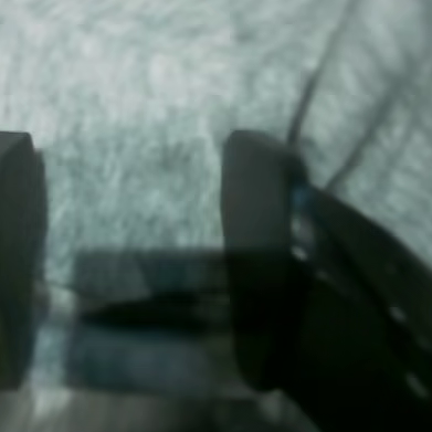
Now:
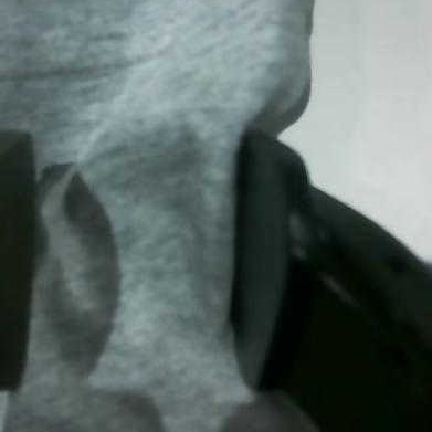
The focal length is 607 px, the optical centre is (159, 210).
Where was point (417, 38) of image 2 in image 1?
out of view
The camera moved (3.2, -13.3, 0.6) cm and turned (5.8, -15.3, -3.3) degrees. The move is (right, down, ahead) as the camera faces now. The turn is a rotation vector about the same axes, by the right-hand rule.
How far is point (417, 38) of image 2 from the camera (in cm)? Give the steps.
Same point in image 1: out of view, so can't triangulate
Estimated depth ≈ 11.1 cm
